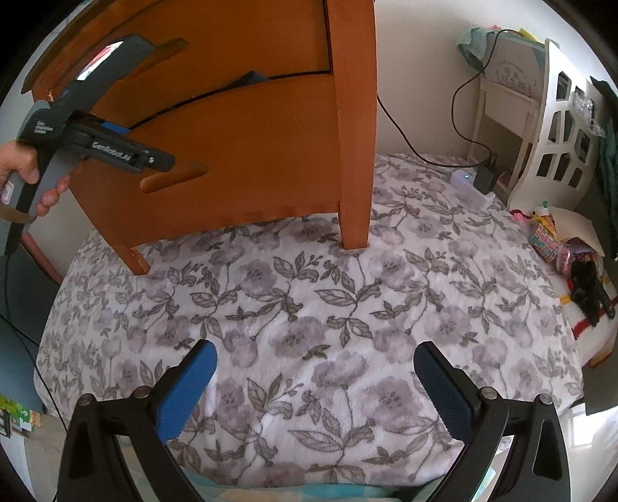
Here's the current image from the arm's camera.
> Estimate the distance from the camera to the point at (222, 155). Use centimetres.
approx. 21.3 cm
> Quick one: the point at (333, 381) or the point at (283, 225), which is farther out from the camera?
the point at (283, 225)
> the depth at the point at (406, 329) (centimetres)?
approx. 28.9 cm
> Compute the depth of the point at (187, 111) in camera coordinates. Use centimetres.
approx. 16.5 cm
> For the log: distance between the point at (406, 329) and the point at (222, 155) (centimetres)?
approx. 30.2 cm
> Which object, the point at (219, 167) or the point at (482, 126), has more distance to the camera?
the point at (482, 126)
